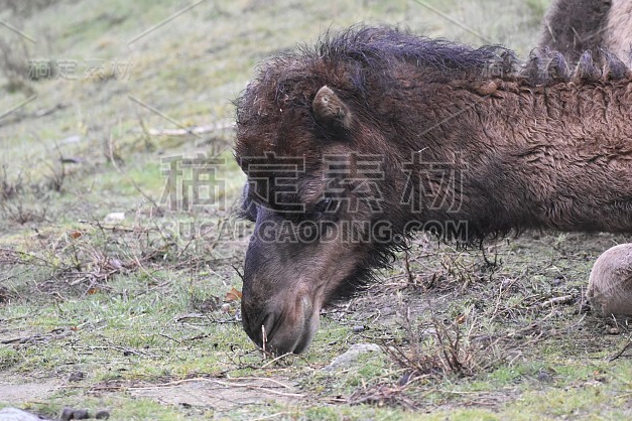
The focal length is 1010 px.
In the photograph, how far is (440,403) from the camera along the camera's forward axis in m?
4.10

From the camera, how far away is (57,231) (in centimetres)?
823

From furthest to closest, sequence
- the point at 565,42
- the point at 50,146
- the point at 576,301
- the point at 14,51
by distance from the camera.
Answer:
the point at 14,51 → the point at 50,146 → the point at 565,42 → the point at 576,301

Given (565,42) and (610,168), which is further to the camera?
(565,42)

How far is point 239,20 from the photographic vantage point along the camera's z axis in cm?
1527

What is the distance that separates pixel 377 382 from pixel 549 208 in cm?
110

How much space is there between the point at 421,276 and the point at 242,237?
1888mm

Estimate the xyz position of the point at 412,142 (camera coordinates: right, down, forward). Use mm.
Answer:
(444, -312, 4628)

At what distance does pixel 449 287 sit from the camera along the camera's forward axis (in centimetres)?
615

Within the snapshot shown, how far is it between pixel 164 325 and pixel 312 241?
63.1 inches

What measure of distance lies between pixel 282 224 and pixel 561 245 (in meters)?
2.72

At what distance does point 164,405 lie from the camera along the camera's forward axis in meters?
4.27

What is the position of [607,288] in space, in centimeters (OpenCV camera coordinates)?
(148, 40, 514)

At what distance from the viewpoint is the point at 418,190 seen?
4682mm

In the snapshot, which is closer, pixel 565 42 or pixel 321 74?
pixel 321 74

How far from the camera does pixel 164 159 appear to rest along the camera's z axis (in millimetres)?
10336

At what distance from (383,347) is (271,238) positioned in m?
0.72

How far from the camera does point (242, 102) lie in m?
4.77

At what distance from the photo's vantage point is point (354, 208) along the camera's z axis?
4673 millimetres

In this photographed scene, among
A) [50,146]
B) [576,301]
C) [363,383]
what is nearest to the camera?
[363,383]

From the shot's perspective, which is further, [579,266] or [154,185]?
[154,185]

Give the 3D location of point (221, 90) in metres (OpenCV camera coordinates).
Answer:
(-1.19, -1.51, 12.63)

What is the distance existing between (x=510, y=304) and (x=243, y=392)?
5.92 ft
